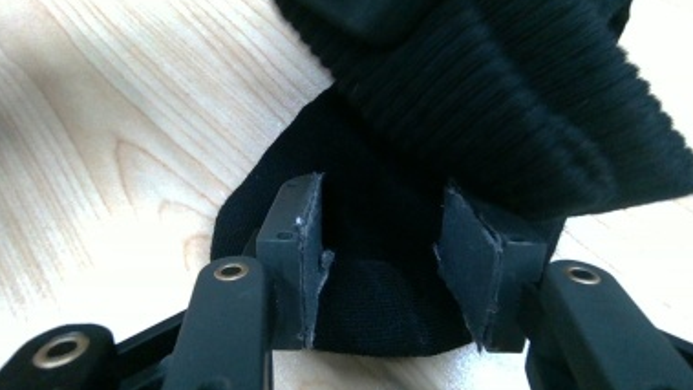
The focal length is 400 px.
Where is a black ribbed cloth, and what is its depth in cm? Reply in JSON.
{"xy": [505, 105], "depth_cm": 7.5}
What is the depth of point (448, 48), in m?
0.074
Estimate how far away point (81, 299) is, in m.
0.103
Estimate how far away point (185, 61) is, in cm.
15.1
